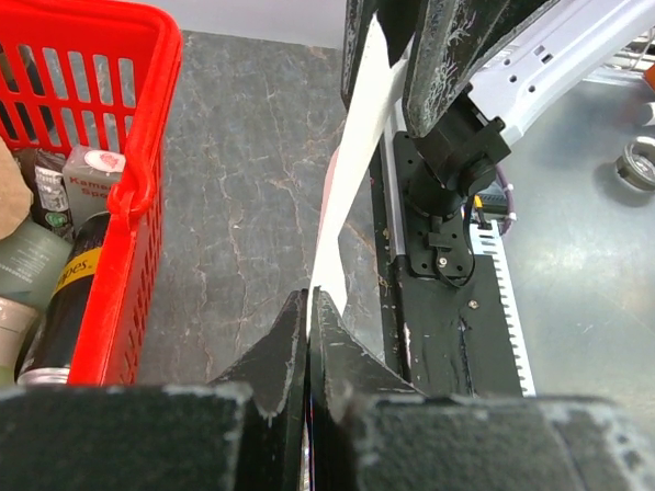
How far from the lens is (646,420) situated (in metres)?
0.48

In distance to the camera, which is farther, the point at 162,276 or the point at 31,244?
the point at 162,276

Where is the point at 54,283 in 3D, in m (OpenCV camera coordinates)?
(-0.223, 0.031, 0.379)

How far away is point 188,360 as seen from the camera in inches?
16.74

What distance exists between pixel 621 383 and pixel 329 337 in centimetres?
50.8

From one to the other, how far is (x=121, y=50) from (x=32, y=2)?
5.4cm

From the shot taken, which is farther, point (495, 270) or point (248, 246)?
point (495, 270)

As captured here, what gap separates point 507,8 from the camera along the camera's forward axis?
14.4 cm

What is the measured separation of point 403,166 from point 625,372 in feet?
1.06

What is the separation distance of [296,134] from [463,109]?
21.6cm

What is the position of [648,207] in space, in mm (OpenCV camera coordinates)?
(418, -50, 621)

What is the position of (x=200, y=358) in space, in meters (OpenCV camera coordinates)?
(-0.116, 0.103, 0.428)

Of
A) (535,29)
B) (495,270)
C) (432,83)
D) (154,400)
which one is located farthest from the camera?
(495,270)

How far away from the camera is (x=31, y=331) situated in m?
0.34

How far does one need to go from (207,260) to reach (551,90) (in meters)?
0.35

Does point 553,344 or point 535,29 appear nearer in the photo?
point 535,29

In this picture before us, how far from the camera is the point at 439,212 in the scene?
1.718 ft

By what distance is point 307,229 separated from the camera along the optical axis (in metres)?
0.52

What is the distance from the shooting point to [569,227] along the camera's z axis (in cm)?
58.2

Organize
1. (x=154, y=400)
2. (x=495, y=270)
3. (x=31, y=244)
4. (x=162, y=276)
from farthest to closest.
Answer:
(x=495, y=270) → (x=162, y=276) → (x=31, y=244) → (x=154, y=400)

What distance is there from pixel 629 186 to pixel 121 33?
633 mm

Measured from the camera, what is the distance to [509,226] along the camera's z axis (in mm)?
562

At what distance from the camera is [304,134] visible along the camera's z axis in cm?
58.0
